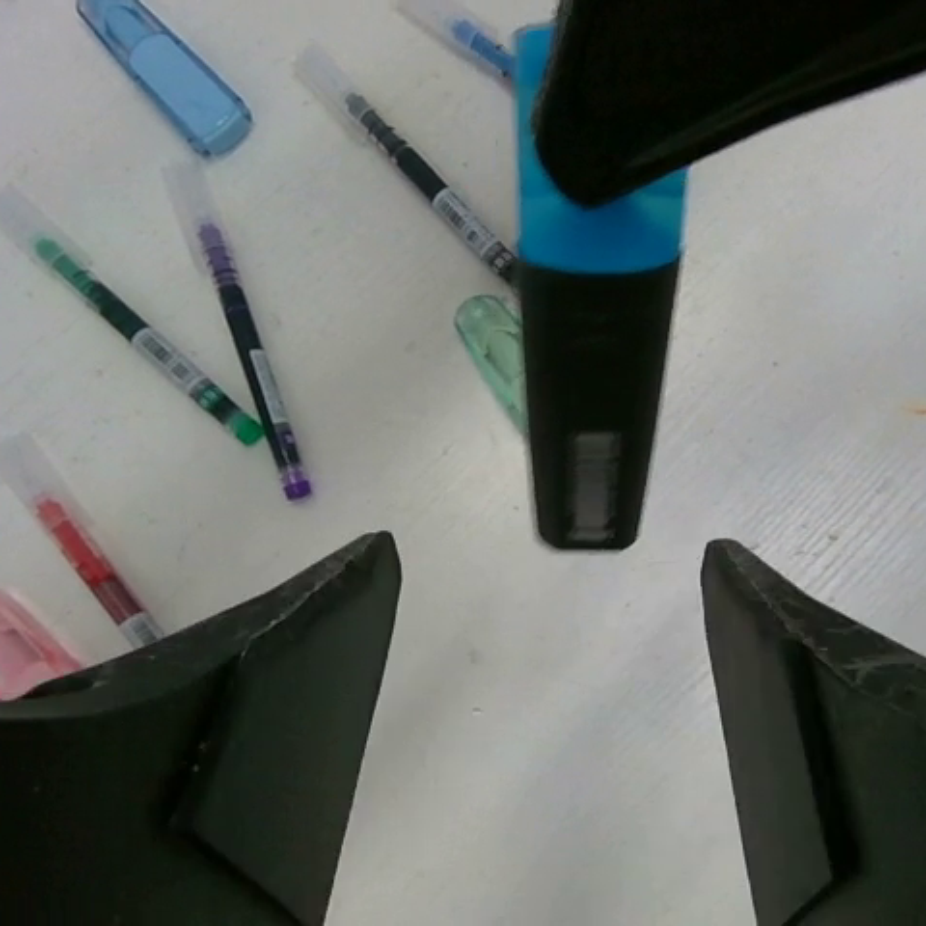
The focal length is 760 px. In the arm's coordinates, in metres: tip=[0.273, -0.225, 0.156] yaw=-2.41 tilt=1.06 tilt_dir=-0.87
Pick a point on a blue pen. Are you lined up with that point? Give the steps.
Blue pen: at (199, 105)
Where the gripper would land if lowered vertically: (542, 577)
Gap right in the image ~ -0.134 m
Gap up in the image ~ 0.180 m
Image right, in the arm's axes = (cos(yaw), sin(yaw)) = (cos(-2.41), sin(-2.41)) = (-0.744, -0.668)
Image up, in the arm's axes = (-sin(yaw), cos(yaw)) = (0.668, -0.744)
Move = gap right * image right + gap up * image up = -0.134 * (-0.744, -0.668) + 0.180 * (0.668, -0.744) = (0.220, -0.044) m
Target = tip + move = (0.273, -0.225) + (0.220, -0.044) = (0.493, -0.269) m
Length of the move = sqrt(0.220**2 + (-0.044)**2) = 0.224 m
Lined up (within 0.02 m)? 0.224 >= 0.02, so no
